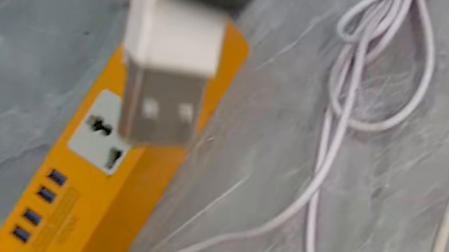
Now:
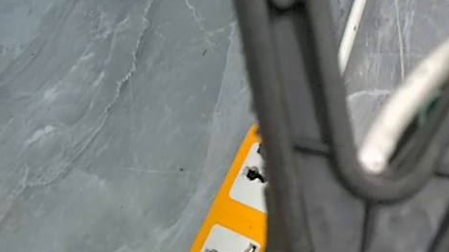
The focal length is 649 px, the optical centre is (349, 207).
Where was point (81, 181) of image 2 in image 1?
out of view
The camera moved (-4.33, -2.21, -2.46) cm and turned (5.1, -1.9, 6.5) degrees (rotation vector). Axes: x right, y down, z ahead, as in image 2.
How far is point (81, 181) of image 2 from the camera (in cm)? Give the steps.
In image 1: out of view, so can't triangulate
Estimated depth ~ 45.0 cm
